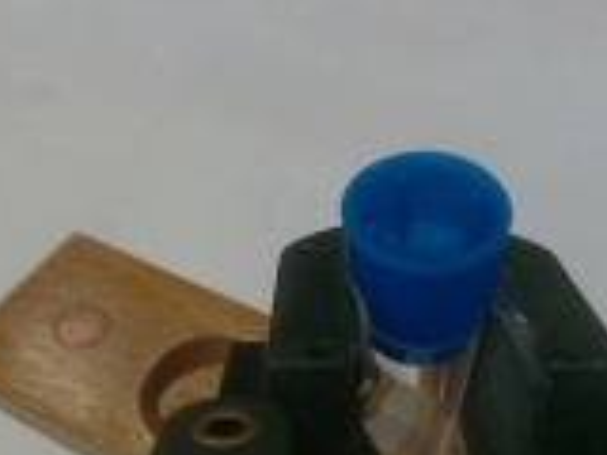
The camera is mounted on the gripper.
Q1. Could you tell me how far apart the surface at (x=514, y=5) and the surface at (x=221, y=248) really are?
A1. 17.6 cm

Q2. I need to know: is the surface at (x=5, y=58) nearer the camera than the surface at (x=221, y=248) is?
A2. no

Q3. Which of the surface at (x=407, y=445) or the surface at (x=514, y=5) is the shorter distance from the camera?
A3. the surface at (x=407, y=445)

